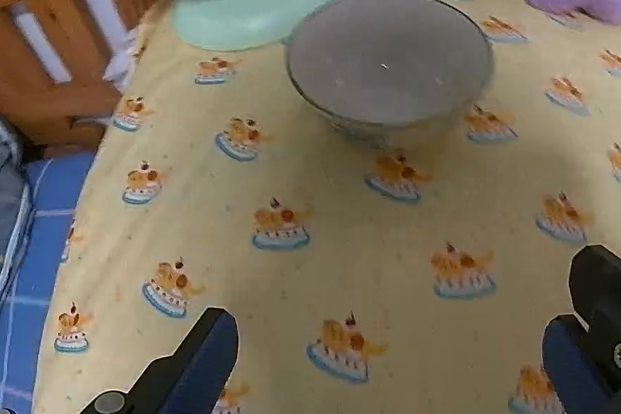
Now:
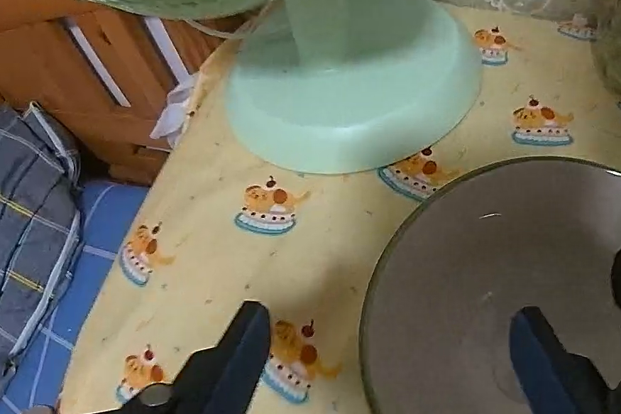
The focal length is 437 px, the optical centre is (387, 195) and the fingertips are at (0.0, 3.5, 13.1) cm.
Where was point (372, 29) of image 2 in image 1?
out of view
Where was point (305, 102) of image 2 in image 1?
[230, 9]
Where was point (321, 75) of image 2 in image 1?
out of view
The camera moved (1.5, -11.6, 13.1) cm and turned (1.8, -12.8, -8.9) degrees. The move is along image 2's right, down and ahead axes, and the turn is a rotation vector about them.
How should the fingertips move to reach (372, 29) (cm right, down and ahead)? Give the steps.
In image 1: out of view, so can't triangulate
Estimated depth ~ 27.6 cm
Right of the camera ~ -1.0 cm
Down from the camera ~ -11.0 cm
From the fingertips = (right, down, depth) - fingertips = (-1.0, -11.0, 27.6) - (0.0, 3.5, 13.1) = (-1.0, -14.5, 14.5) cm
Between the fingers? no
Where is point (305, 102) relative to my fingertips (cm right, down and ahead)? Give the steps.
In image 1: (230, 9)
Lens distortion: too large to triangulate
Estimated depth ~ 25.0 cm
Right of the camera = (x - centre x) * depth / focal length = (305 - 387) * 25.0 / 437 = -4.7 cm
Down from the camera = (y - centre y) * depth / focal length = (102 - 195) * 25.0 / 437 = -5.3 cm
From the fingertips = (right, down, depth) - fingertips = (-4.7, -5.3, 25.0) - (0.0, 3.5, 13.1) = (-4.7, -8.8, 11.9) cm
Between the fingers? no
